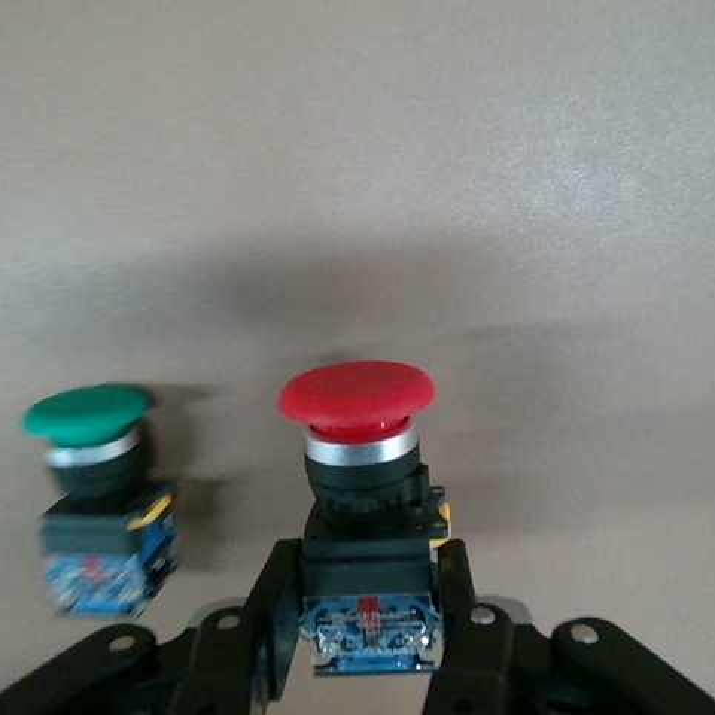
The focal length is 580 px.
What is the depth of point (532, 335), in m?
0.20
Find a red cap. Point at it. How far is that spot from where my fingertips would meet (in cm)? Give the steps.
Where the fingertips would meet: pixel (369, 569), depth ≈ 16.4 cm
Red cap: pixel (355, 402), depth ≈ 13.8 cm
Ahead = object depth - fingertip depth = 13.8 - 16.4 = -2.6 cm
Right of the fingertips ≈ -0.2 cm
Down from the fingertips ≈ -4.9 cm
Total distance = √(ahead² + right² + down²) = √((-2.6)² + (-0.2)² + (-4.9)²) = 5.6 cm
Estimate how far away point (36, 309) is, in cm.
21.3
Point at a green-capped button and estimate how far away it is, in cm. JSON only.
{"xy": [94, 416], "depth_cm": 19.4}
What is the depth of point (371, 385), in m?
0.15
